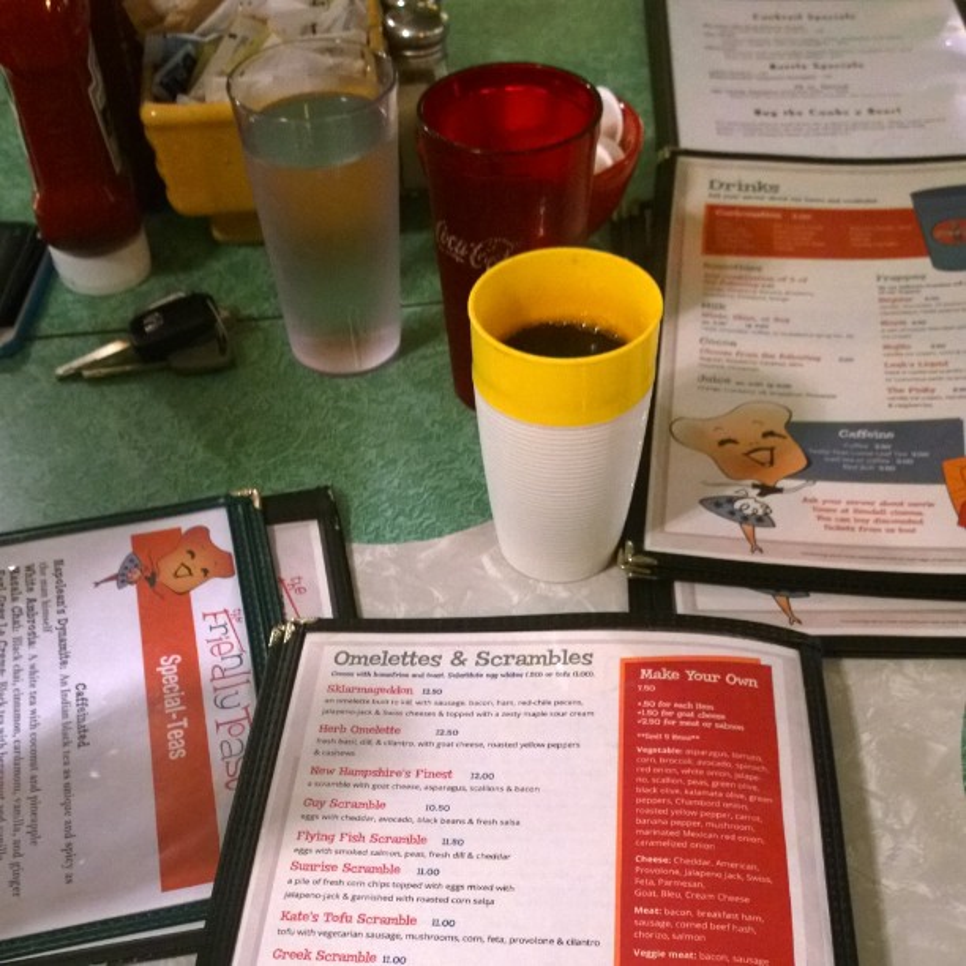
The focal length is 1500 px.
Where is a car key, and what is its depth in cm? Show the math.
Pixel: (155, 335)
Endpoints: (57, 376), (218, 310)
Span in pixels = sqrt((218 - 57)^2 + (376 - 310)^2) = 174 px
True span ≈ 8.4 cm
Distance = focal length * true span / span in pixels = 1500 * 8.4 / 174 = 72.4 cm
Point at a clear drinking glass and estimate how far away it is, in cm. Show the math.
Pixel: (327, 193)
Endpoints: (305, 41), (349, 370)
Span in pixels = sqrt((349 - 305)^2 + (370 - 41)^2) = 332 px
True span ≈ 15.1 cm
Distance = focal length * true span / span in pixels = 1500 * 15.1 / 332 = 68.2 cm
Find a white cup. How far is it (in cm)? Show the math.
Pixel: (564, 406)
Endpoints: (554, 580), (567, 248)
Span in pixels = sqrt((567 - 554)^2 + (580 - 248)^2) = 332 px
True span ≈ 12.8 cm
Distance = focal length * true span / span in pixels = 1500 * 12.8 / 332 = 57.8 cm
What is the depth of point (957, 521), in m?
0.628
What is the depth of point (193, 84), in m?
0.749
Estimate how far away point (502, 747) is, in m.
0.561
